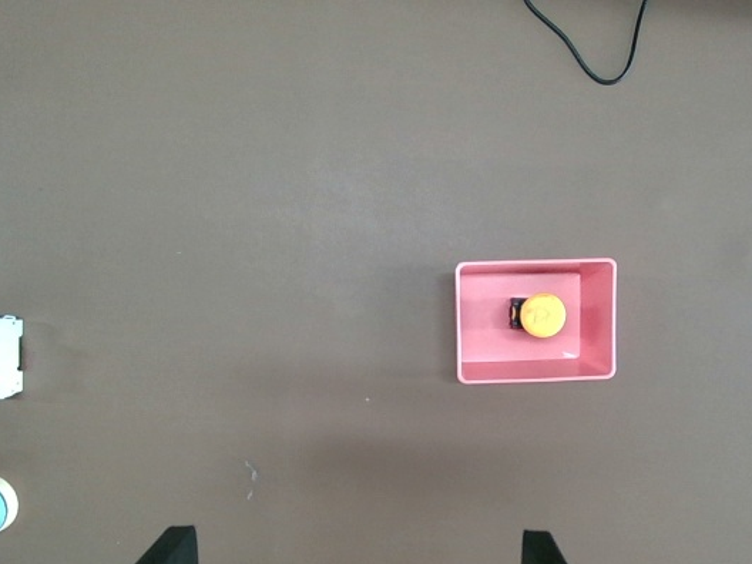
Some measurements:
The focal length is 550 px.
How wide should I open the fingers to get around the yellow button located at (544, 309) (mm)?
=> 40mm
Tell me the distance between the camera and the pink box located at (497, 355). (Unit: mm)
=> 568mm
